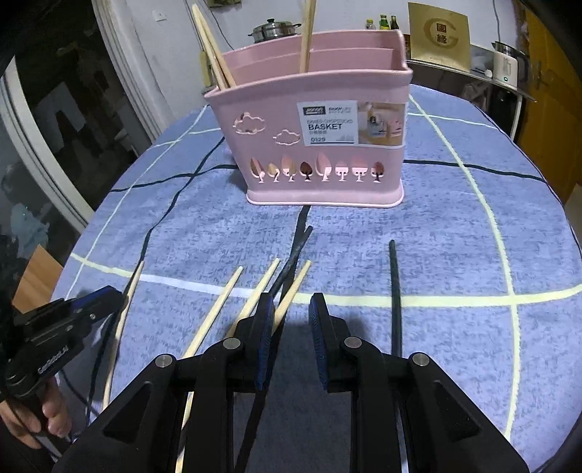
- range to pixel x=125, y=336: 0.147 m.
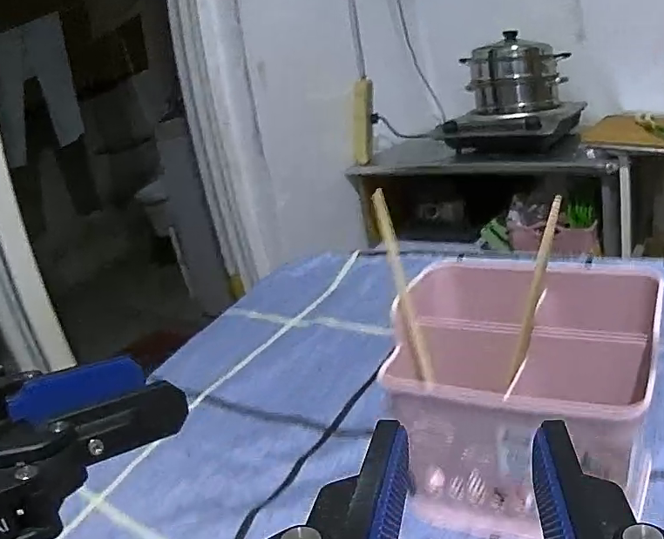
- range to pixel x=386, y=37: 1.550 m.
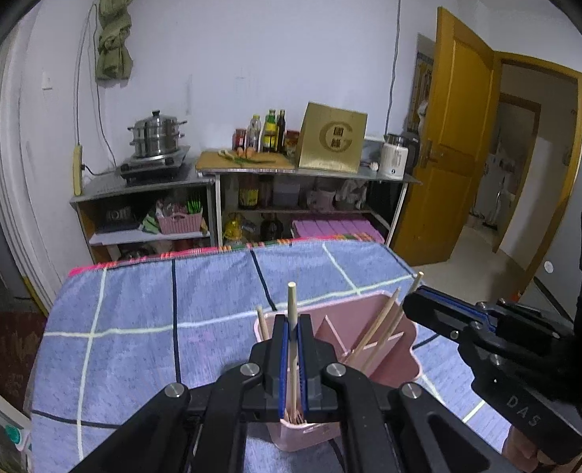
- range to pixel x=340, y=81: 1.305 m.
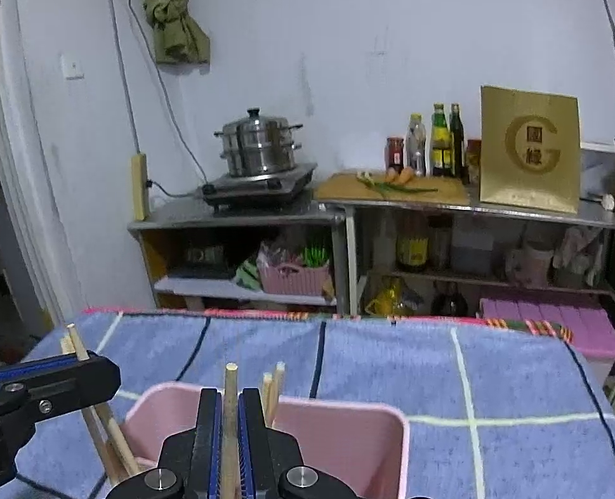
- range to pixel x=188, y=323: 0.519 m.
